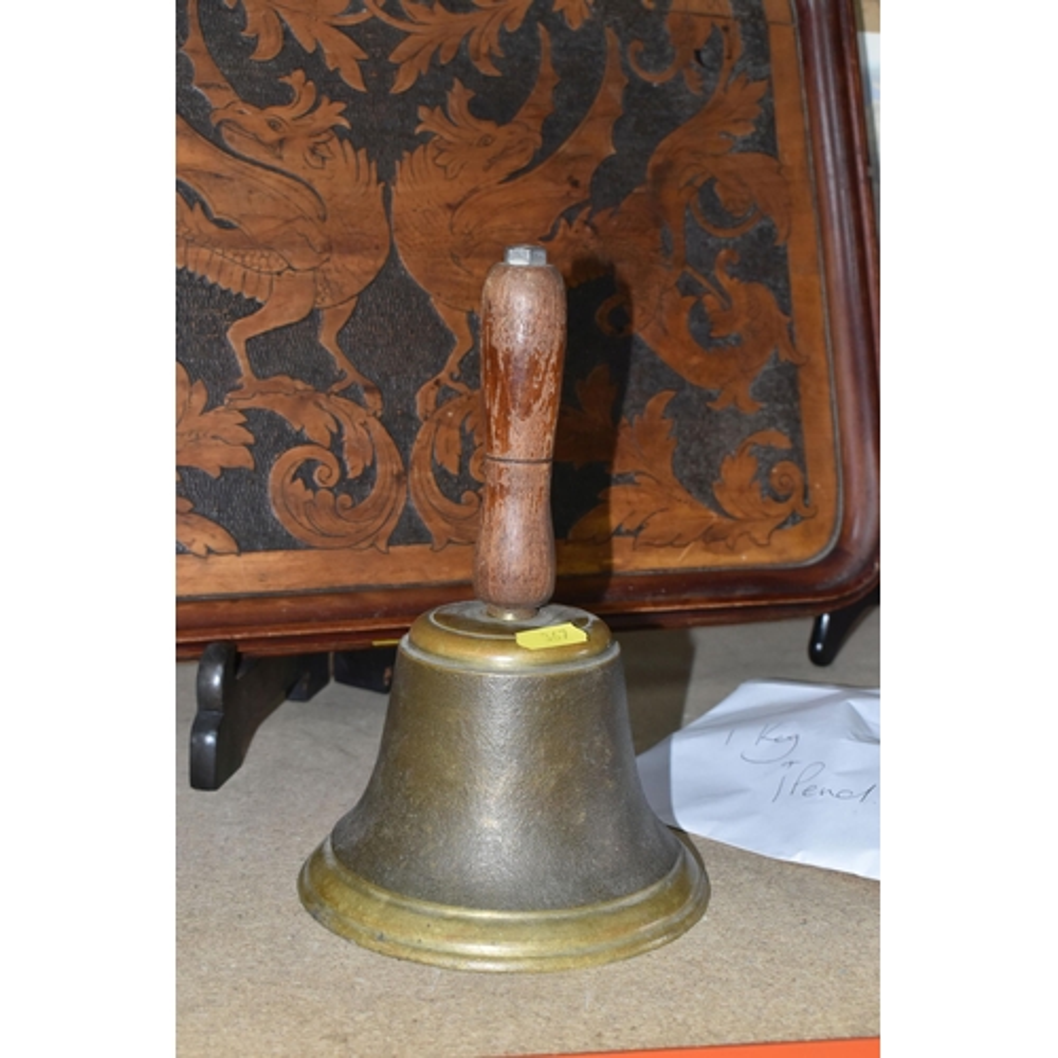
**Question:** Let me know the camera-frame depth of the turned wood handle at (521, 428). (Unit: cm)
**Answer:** That's 83.9 centimeters.

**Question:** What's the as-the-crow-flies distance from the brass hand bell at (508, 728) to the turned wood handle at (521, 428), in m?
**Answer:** It comes to 0.113 meters.

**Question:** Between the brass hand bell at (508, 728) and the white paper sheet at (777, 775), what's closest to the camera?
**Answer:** the brass hand bell

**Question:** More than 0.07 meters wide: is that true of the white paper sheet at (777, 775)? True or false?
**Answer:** True.

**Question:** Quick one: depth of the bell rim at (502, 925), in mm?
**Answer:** That's 831 millimeters.

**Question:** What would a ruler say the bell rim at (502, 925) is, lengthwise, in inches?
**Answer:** It's 5.8 inches long.

